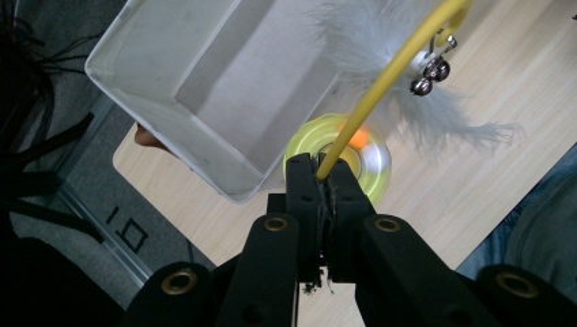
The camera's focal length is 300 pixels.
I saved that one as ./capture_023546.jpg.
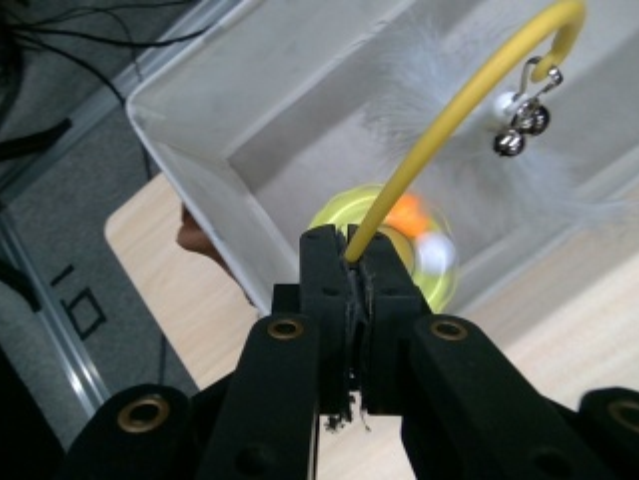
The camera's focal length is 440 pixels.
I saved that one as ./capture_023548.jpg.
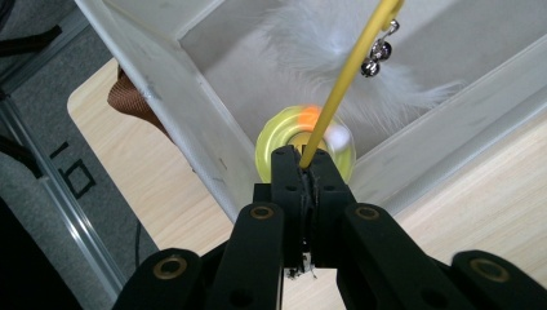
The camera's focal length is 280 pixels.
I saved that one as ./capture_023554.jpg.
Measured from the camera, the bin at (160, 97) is 7.1 inches away.
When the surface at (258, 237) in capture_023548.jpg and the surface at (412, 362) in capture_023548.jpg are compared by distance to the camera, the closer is the surface at (412, 362) in capture_023548.jpg.
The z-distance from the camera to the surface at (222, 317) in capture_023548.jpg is 20.0 inches.
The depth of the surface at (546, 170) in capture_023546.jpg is 16.8 inches.
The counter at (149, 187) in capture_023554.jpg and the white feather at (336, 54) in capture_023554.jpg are 11.8 inches apart.
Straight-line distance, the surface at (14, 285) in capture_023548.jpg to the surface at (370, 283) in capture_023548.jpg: 57.9 inches.
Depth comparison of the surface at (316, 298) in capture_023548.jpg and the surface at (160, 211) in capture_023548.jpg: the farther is the surface at (160, 211) in capture_023548.jpg.
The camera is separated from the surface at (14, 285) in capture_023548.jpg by 48.8 inches.
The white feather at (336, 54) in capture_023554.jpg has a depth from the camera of 13.3 inches.
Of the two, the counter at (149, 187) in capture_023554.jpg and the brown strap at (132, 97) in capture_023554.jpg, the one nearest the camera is the brown strap.
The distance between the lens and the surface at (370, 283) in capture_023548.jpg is 3.6 inches.
